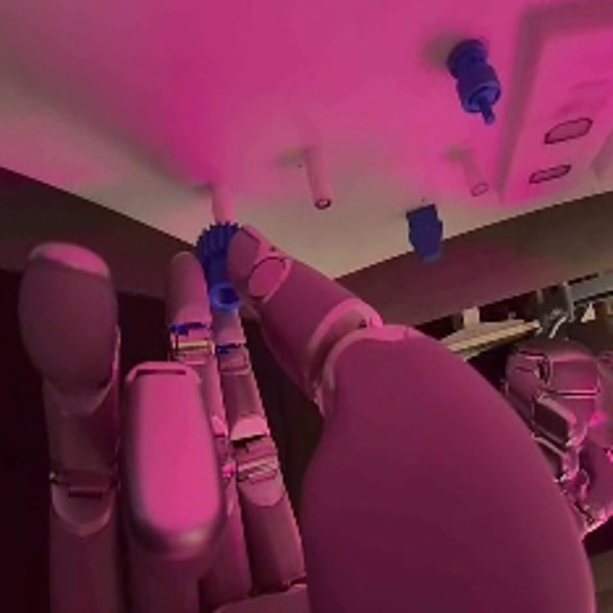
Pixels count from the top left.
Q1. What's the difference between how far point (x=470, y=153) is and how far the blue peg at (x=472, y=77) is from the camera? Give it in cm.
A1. 5.6 centimetres

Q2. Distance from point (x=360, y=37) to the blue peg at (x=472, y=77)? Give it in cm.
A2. 3.5 centimetres

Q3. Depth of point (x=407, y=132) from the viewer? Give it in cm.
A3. 13.3 centimetres

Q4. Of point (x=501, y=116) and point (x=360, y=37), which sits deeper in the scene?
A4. point (x=501, y=116)

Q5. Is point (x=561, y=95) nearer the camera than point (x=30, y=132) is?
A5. no

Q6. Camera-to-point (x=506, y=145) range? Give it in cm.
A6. 14.3 centimetres

